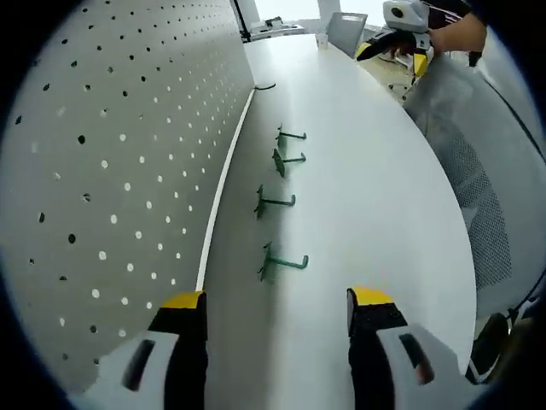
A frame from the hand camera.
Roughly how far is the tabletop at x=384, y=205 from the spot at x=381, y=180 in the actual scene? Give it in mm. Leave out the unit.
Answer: 38
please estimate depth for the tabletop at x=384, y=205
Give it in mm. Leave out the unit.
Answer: 189
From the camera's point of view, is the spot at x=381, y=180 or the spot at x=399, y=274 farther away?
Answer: spot at x=381, y=180
